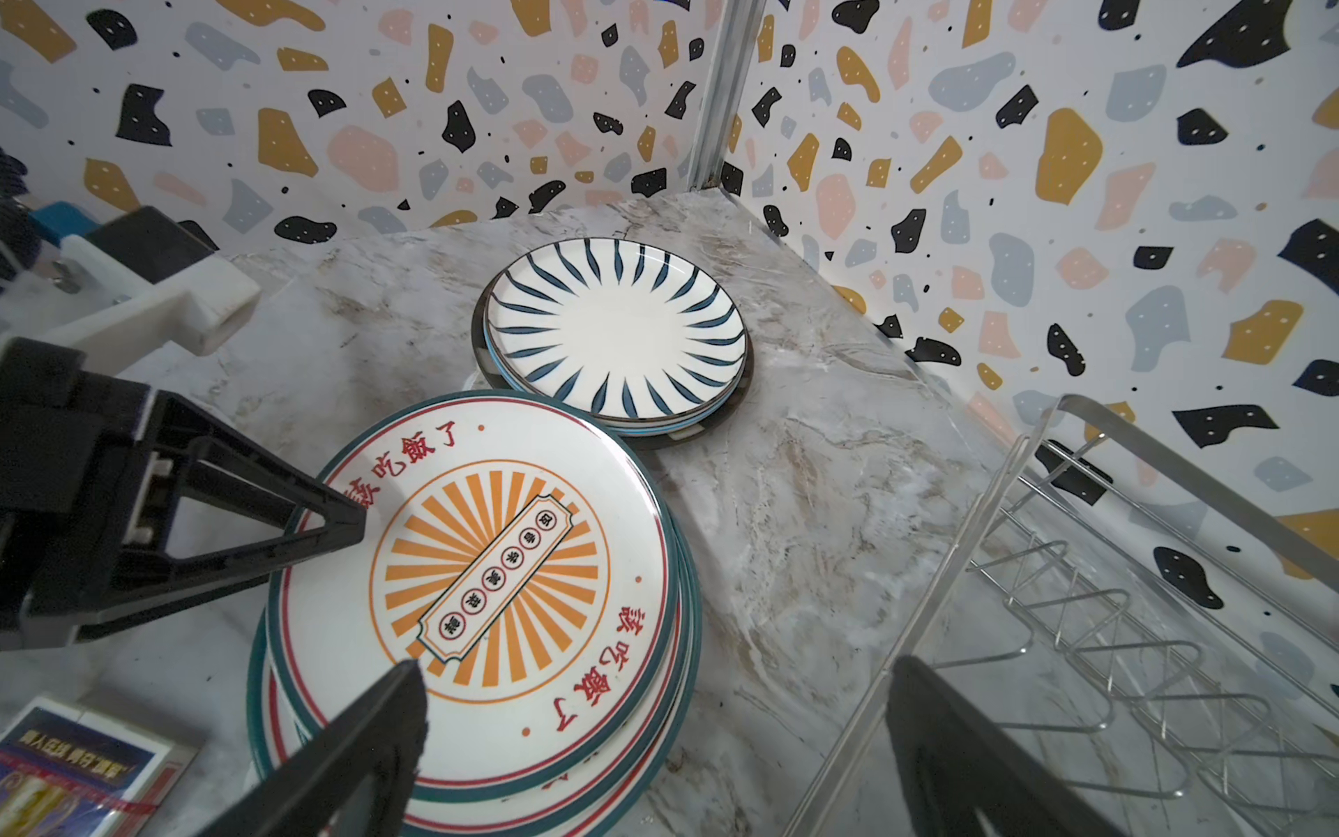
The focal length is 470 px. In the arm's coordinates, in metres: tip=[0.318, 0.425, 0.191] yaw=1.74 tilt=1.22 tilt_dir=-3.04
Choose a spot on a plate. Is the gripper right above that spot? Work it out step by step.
Plate: at (616, 329)
Going straight down, the gripper lands at: (596, 781)
Error right in the image ≈ -0.008 m (measured in the arm's xy plane; from this camera angle, the point appears right of the landing spot)
Error up in the image ≈ 0.274 m
Image right, in the arm's axes = (cos(yaw), sin(yaw)) = (cos(1.74), sin(1.74)) = (-0.168, 0.986)
Image up, in the arm's axes = (-sin(yaw), cos(yaw)) = (-0.986, -0.168)
Move = error right · image right + error up · image up = -0.008 · (-0.168, 0.986) + 0.274 · (-0.986, -0.168) = (-0.269, -0.054) m
New position = tip + move = (0.318, 0.425) + (-0.269, -0.054) = (0.049, 0.371) m
Length of the move = √((-0.269)² + (-0.054)²) = 0.274 m
Lined up (within 0.02 m)? 0.274 ≥ 0.02, so no
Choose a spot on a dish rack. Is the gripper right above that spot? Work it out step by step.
Dish rack: at (1113, 675)
Going straight down, the gripper lands at: (596, 781)
Error right in the image ≈ 0.335 m
Error up in the image ≈ 0.061 m
Image right, in the arm's axes = (cos(yaw), sin(yaw)) = (cos(1.74), sin(1.74)) = (-0.168, 0.986)
Image up, in the arm's axes = (-sin(yaw), cos(yaw)) = (-0.986, -0.168)
Move = error right · image right + error up · image up = 0.335 · (-0.168, 0.986) + 0.061 · (-0.986, -0.168) = (-0.116, 0.320) m
New position = tip + move = (0.318, 0.425) + (-0.116, 0.320) = (0.202, 0.745) m
Length of the move = √((-0.116)² + 0.320²) = 0.340 m
Lined up (within 0.02 m)? 0.340 ≥ 0.02, so no
